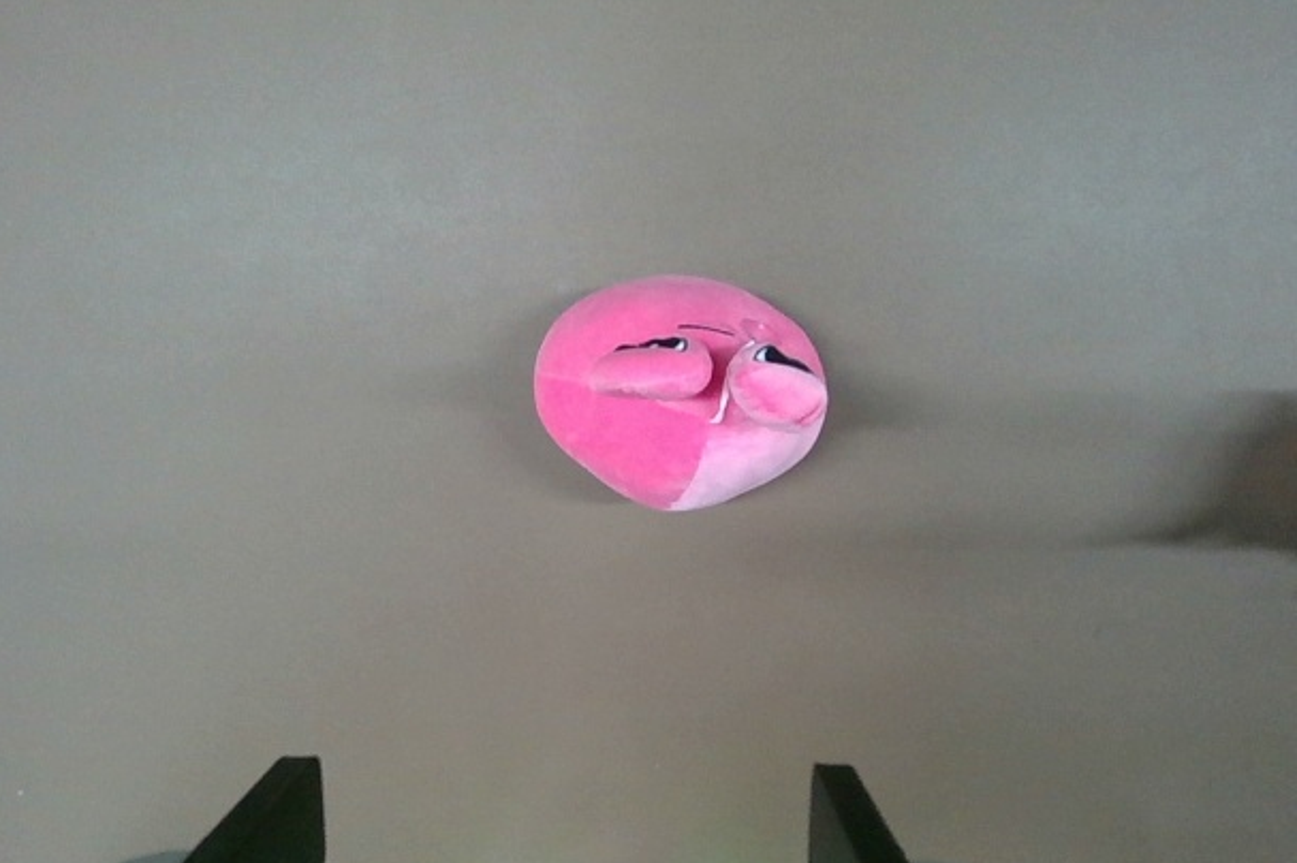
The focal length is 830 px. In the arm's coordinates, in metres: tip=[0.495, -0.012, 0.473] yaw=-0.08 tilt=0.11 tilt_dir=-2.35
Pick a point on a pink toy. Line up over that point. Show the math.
Pink toy: pixel (682, 387)
Spot straight below the gripper: (644, 501)
Error right in the picture ~ 0.024 m
Error up in the picture ~ 0.073 m
Picture right, in the arm's axes = (cos(yaw), sin(yaw)) = (cos(-0.08), sin(-0.08)) = (0.997, -0.080)
Picture up, in the arm's axes = (-sin(yaw), cos(yaw)) = (0.080, 0.997)
Move = error right * picture right + error up * picture up = 0.024 * (0.997, -0.080) + 0.073 * (0.080, 0.997) = (0.030, 0.071) m
Target = tip + move = (0.495, -0.012) + (0.030, 0.071) = (0.525, 0.059) m
Length of the move = sqrt(0.030**2 + 0.071**2) = 0.077 m
Lined up before the move (within 0.02 m)? 0.077 >= 0.02, so no
